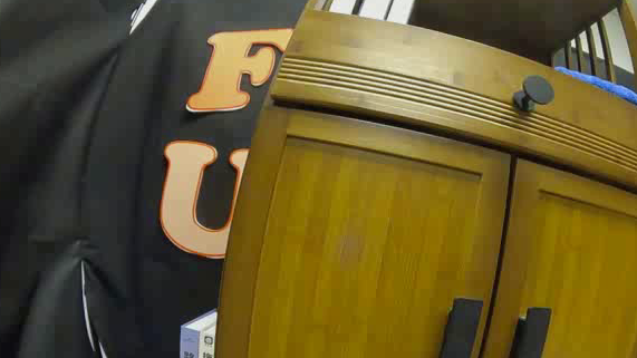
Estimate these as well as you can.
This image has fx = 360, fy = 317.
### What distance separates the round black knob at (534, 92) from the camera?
Somewhere near 0.323 m.

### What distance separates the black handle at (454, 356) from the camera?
Somewhere near 0.283 m.

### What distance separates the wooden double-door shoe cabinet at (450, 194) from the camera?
Somewhere near 0.352 m.

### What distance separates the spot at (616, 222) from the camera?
Somewhere near 0.330 m.

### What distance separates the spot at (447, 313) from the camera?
Somewhere near 0.326 m.

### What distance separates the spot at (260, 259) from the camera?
Somewhere near 0.347 m.

